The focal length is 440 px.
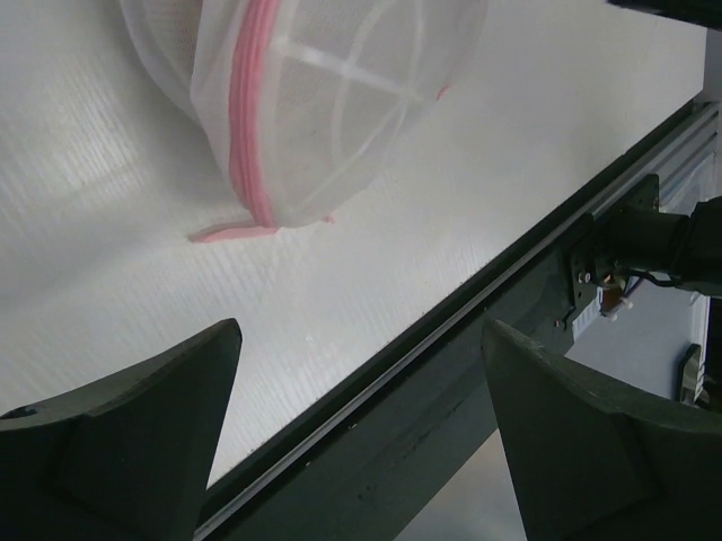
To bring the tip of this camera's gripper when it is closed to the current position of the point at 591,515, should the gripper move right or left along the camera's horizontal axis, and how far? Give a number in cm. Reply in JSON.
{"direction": "right", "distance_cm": 4.2}

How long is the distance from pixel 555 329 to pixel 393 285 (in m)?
0.24

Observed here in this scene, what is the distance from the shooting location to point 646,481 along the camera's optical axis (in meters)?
0.06

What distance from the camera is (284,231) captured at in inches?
9.77

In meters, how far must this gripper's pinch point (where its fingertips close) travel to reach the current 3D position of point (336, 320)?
0.14

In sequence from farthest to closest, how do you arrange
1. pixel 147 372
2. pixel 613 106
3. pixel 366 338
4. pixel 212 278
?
pixel 613 106
pixel 366 338
pixel 212 278
pixel 147 372

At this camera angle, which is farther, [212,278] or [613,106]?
[613,106]

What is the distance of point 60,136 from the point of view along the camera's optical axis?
17.7cm

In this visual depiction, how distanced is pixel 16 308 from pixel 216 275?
0.08m

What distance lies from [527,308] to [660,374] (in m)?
0.46

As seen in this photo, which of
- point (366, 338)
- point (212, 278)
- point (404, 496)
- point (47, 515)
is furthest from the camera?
point (404, 496)

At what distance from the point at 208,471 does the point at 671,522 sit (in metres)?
0.11

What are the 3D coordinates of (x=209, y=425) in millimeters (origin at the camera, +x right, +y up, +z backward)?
(-42, -40, -120)

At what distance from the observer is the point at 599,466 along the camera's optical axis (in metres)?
0.07

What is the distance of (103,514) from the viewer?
73mm

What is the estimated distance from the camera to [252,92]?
0.454 ft

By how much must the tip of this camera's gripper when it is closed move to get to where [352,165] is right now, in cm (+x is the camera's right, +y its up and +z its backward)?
(-0.3, 6.3, -3.2)

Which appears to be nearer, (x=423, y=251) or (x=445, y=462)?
(x=423, y=251)

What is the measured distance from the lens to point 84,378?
202 millimetres

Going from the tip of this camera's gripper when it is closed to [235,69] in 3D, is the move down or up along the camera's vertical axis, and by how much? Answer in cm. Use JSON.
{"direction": "up", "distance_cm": 8.2}

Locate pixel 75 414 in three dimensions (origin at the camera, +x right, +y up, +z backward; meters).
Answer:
(-0.046, -0.022, -0.070)

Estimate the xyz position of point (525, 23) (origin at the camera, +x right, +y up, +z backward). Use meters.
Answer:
(0.121, 0.191, -0.329)

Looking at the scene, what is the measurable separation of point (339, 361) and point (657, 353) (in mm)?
610

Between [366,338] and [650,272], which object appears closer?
[366,338]

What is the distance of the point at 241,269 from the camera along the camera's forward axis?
238 millimetres

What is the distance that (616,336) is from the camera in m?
0.57
